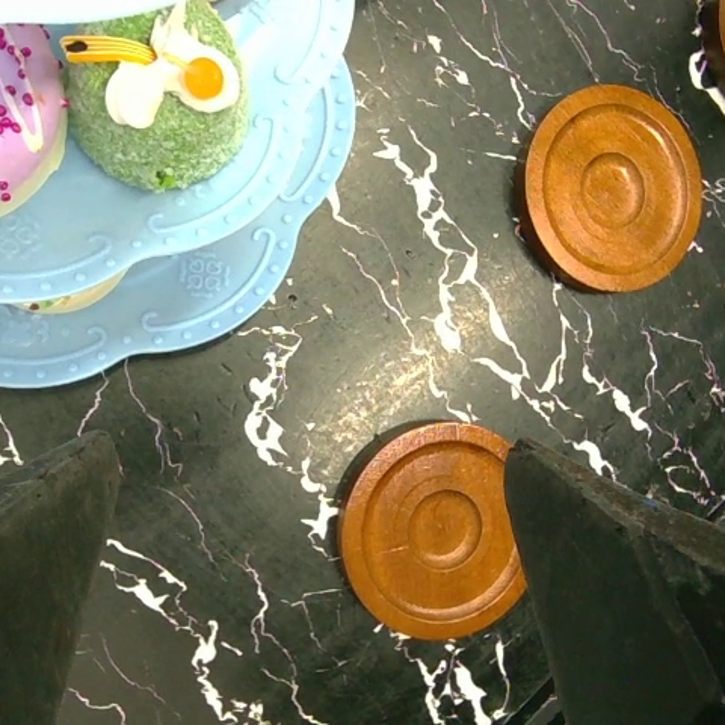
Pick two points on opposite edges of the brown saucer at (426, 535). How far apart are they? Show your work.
True size ≈ 10.6 cm
Edge pixels: (417, 430), (440, 639)
Size in pixels = √((440 − 417)² + (639 − 430)²) = 210 px
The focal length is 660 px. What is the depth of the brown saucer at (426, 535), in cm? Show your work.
Depth = focal length × true size ÷ size in pixels = 660 × 10.6 ÷ 210 = 33.3 cm
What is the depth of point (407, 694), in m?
0.334
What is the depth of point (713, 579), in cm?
7.1
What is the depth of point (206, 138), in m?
0.185
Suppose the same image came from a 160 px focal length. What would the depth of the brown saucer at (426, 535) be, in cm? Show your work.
Depth = focal length × true size ÷ size in pixels = 160 × 10.6 ÷ 210 = 8.1 cm
